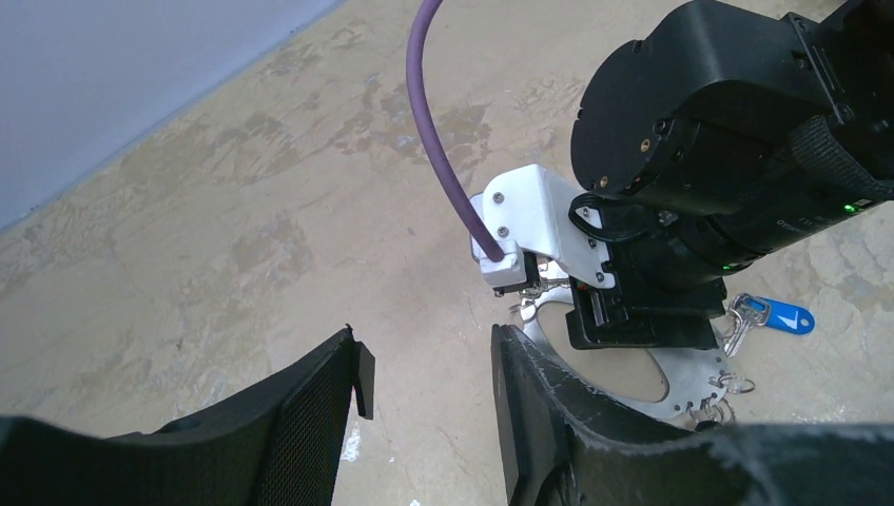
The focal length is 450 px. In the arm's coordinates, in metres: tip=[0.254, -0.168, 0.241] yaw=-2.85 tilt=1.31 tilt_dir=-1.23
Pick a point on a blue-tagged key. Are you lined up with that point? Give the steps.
Blue-tagged key: at (790, 318)
Spot straight below the gripper: (496, 418)
Gap right in the picture ~ 0.226 m
Gap up in the picture ~ 0.065 m
Picture right, in the arm's axes = (cos(yaw), sin(yaw)) = (cos(-2.85), sin(-2.85)) = (-0.958, -0.287)
Picture up, in the arm's axes = (-sin(yaw), cos(yaw)) = (0.287, -0.958)
Move = gap right * picture right + gap up * picture up = 0.226 * (-0.958, -0.287) + 0.065 * (0.287, -0.958) = (-0.198, -0.127) m
Target = tip + move = (0.254, -0.168) + (-0.198, -0.127) = (0.056, -0.295) m
Distance to move = sqrt((-0.198)**2 + (-0.127)**2) = 0.235 m
Lined up (within 0.02 m)? 0.235 >= 0.02, so no
